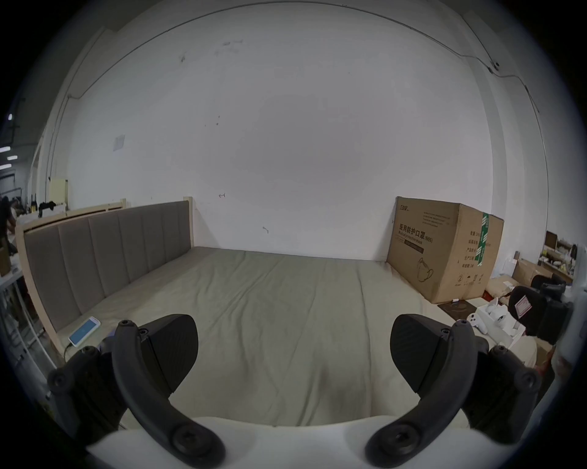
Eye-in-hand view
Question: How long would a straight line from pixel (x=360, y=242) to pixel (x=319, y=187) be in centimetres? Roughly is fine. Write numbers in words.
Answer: Fifty centimetres

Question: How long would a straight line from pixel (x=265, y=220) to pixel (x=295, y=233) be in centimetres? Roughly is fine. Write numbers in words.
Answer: Twenty-three centimetres

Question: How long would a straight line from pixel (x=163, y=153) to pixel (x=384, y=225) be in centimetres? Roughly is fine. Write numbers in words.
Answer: One hundred eighty-six centimetres

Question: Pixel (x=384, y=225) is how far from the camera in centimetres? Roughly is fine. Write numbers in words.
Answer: One hundred seventeen centimetres

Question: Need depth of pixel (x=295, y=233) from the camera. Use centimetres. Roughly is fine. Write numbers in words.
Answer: One hundred twenty centimetres

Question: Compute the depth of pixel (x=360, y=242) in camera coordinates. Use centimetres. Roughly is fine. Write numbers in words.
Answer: One hundred twenty-one centimetres

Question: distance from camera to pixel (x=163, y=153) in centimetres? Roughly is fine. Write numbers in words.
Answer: One hundred seven centimetres

